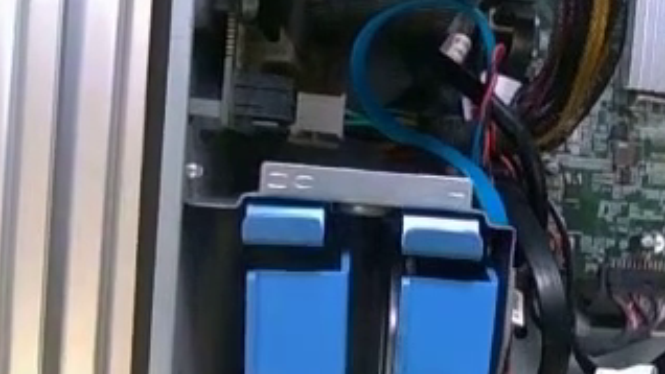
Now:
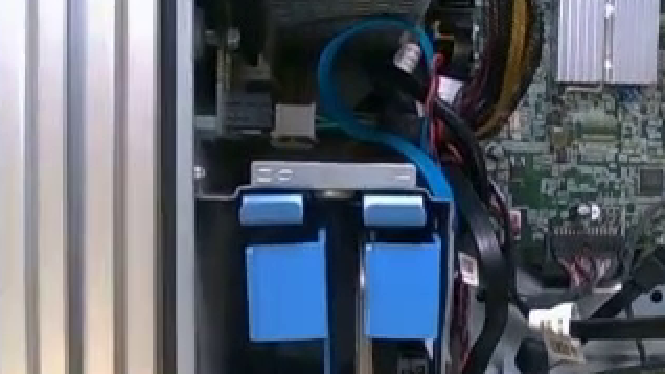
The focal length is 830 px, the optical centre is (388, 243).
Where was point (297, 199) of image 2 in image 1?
[318, 214]
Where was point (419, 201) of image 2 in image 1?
[474, 227]
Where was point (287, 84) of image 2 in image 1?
[313, 69]
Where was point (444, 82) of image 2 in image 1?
[500, 80]
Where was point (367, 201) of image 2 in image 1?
[407, 223]
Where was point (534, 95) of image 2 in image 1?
[600, 102]
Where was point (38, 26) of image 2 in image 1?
out of view
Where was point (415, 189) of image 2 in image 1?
[470, 211]
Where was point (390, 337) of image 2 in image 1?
out of view
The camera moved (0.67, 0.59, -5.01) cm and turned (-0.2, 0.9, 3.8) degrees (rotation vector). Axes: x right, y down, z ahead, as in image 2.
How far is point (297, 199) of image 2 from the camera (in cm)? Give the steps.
Same point in image 1: (318, 214)
Lens distortion: small
Corrected for the turn = (318, 214) rotated by (0.2, -0.9, -3.8) degrees = (303, 216)
Disparity in y = 216 - 199 = 17 px
Pixels from centre = 216 - 243 = -27 px
Depth = (focal length * move down - pixels from centre * move ahead) / disparity = (830 * 0.59 - (-27) * (-5.01)) / 17 = (489.7 - 135.27) / 17 = 354.43 / 17 = 20.8 cm
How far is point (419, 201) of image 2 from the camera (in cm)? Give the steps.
Same point in image 1: (474, 227)
Lens distortion: small
Corrected for the turn = (474, 227) rotated by (0.2, -0.9, -3.8) degrees = (460, 219)
Disparity in x = 460 - 419 = 41 px
Pixels from centre = 460 - 388 = 72 px
Depth = (focal length * move right - pixels from centre * move ahead) / disparity = (830 * 0.67 - 72 * (-5.01)) / 41 = (556.1 - (-360.72)) / 41 = 916.82 / 41 = 22.4 cm
